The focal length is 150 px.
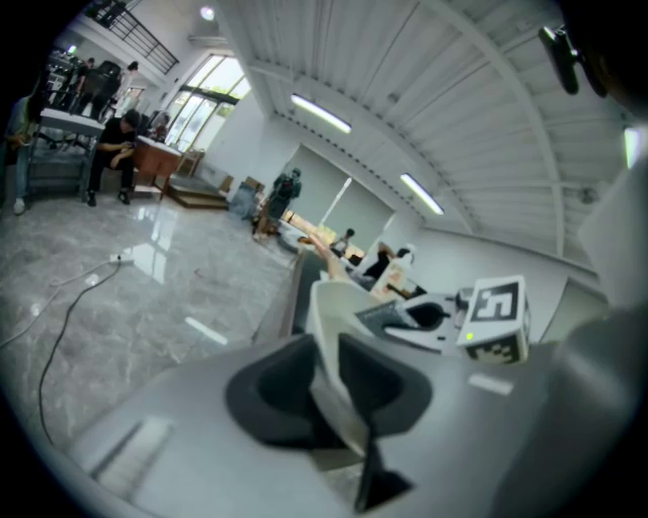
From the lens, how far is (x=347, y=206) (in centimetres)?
394.3

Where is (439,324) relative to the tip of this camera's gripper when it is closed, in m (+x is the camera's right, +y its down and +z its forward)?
(0.143, 0.033, 0.054)

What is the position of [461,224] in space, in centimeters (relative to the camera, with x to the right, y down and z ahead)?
(339.6, -86.3, 301.8)

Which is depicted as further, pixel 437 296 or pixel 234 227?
pixel 234 227

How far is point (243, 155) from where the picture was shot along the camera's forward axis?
323.3 cm

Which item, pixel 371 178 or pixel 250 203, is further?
pixel 371 178

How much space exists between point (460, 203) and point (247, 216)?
15.085ft

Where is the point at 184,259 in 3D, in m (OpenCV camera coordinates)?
(-1.305, 0.009, 1.127)

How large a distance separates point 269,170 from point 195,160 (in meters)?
1.93

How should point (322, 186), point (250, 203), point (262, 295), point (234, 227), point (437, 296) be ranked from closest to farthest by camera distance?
1. point (437, 296)
2. point (262, 295)
3. point (234, 227)
4. point (250, 203)
5. point (322, 186)

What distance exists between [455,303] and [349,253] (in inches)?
160.65

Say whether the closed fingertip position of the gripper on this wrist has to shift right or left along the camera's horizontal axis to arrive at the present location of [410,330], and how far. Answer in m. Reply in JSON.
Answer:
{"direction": "right", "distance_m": 0.112}

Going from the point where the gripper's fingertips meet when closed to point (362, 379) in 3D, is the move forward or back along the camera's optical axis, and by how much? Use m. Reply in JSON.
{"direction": "back", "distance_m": 0.043}

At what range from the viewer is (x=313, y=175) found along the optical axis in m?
3.67

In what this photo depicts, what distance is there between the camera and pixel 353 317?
255 millimetres

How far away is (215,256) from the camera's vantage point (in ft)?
4.84

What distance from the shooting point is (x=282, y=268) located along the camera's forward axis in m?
2.27

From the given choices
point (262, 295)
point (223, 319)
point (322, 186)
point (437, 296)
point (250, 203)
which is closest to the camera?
point (437, 296)

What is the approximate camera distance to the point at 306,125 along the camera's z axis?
3151 mm

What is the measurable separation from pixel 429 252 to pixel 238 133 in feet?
19.70

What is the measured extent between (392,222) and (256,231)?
11.866 feet

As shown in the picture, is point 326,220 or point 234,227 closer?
point 234,227

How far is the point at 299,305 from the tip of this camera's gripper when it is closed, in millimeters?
203

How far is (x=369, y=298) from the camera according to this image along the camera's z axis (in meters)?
0.29

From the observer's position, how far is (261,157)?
333.3 centimetres

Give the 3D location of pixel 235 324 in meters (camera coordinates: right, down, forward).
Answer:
(-0.639, 0.471, 0.950)

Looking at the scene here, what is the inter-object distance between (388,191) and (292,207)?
270.4cm
